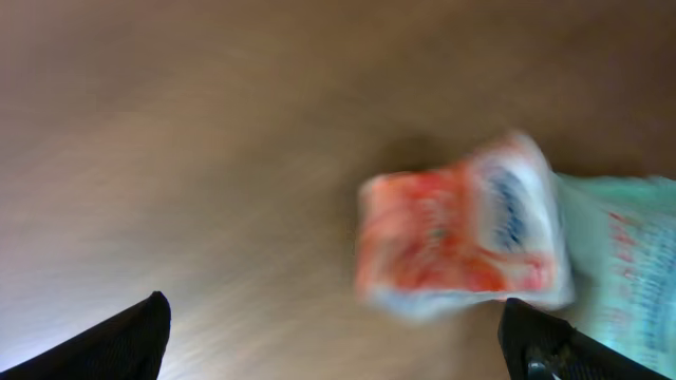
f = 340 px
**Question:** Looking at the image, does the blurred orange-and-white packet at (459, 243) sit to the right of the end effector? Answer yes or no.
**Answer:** yes

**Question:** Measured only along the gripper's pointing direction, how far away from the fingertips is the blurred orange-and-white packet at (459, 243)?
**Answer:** 5.6 centimeters forward.

